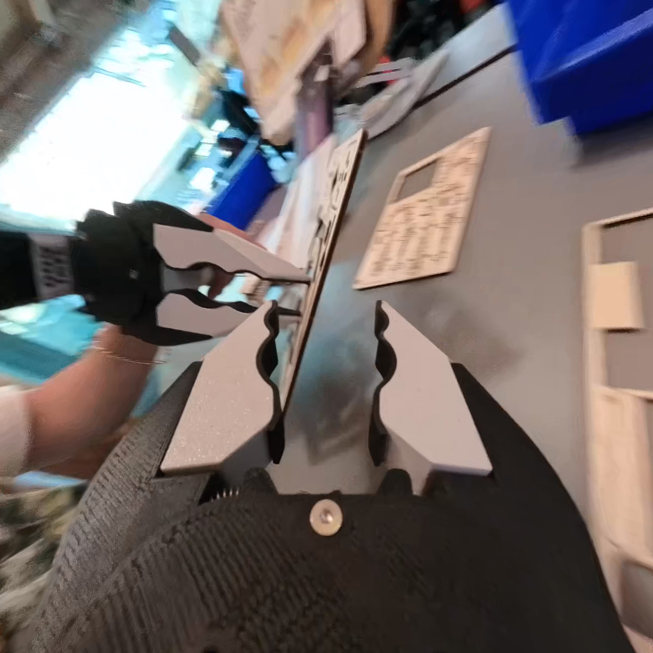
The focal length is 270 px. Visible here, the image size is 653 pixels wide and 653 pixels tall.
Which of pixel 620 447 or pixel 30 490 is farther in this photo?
pixel 30 490

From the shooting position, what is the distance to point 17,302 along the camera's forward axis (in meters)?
0.15

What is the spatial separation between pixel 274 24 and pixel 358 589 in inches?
24.01

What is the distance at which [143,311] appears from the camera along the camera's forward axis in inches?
7.39

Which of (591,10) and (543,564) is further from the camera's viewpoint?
(591,10)

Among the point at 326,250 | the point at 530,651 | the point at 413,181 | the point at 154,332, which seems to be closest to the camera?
the point at 530,651

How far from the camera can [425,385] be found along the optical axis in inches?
3.24

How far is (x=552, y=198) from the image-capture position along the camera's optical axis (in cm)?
16.3

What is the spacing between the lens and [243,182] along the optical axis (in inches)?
31.04

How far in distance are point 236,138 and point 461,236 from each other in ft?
16.49

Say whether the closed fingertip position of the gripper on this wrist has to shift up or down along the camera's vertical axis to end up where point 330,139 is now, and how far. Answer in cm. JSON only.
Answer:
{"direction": "up", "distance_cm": 22.0}

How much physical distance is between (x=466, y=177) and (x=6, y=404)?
449mm

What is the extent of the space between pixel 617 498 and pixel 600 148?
0.612 ft

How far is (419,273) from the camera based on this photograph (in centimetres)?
20.3

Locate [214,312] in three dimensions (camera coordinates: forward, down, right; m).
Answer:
(0.177, -0.009, -0.072)

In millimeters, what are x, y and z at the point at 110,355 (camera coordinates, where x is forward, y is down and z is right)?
(250, 26, -197)

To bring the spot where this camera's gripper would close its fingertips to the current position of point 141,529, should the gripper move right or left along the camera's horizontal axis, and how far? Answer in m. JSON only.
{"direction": "left", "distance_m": 0.035}

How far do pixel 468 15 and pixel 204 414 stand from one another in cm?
226.3

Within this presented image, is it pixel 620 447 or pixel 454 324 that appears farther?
pixel 454 324

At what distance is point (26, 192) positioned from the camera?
4.10 meters

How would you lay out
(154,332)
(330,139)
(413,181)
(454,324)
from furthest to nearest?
1. (330,139)
2. (413,181)
3. (154,332)
4. (454,324)

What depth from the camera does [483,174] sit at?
0.22m

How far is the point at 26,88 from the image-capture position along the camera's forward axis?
12.035ft

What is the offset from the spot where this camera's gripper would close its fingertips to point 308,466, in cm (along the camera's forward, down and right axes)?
(2.9, 10.7, -1.2)

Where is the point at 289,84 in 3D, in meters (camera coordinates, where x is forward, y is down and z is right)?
(0.436, -0.384, -0.059)

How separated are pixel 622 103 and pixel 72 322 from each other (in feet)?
20.71

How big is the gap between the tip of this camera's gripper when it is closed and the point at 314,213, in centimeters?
24.2
